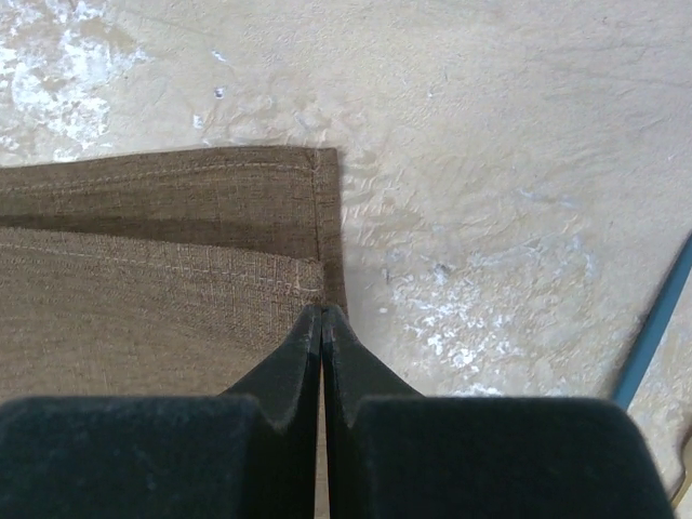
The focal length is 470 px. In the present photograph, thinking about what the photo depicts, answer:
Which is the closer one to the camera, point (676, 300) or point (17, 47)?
point (17, 47)

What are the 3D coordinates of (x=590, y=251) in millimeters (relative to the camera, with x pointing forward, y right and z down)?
(201, 103, -3)

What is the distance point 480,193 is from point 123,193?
5.66 inches

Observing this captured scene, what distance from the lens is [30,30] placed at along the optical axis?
171mm

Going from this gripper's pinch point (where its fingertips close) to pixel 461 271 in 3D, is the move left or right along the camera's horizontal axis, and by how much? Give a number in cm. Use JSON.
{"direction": "right", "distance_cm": 5.6}

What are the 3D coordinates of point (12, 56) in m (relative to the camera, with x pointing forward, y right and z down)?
(0.172, -0.126, -0.077)

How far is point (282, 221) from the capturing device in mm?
190

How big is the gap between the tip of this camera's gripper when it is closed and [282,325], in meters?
0.054

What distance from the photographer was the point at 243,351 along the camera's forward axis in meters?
0.200

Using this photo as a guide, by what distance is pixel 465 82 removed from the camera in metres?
0.185

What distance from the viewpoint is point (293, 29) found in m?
0.177

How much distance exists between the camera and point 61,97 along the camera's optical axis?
6.93 inches

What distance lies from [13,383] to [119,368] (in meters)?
0.048

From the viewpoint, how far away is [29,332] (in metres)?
0.192

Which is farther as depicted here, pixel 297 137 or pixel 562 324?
pixel 562 324

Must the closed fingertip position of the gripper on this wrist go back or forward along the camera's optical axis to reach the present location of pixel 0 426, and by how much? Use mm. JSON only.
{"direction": "back", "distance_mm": 117}

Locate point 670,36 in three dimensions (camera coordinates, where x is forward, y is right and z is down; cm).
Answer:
(18.6, 12.5, -8.6)

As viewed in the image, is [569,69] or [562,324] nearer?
[569,69]

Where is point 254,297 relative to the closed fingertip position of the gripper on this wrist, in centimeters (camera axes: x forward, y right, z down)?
(4.6, -3.1, -0.2)

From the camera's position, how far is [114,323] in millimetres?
194

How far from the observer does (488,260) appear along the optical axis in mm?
199

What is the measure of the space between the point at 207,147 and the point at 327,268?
6.8 cm

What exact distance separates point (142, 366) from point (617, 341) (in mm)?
209

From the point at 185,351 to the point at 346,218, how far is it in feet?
0.293

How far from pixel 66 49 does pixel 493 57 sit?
0.163 meters
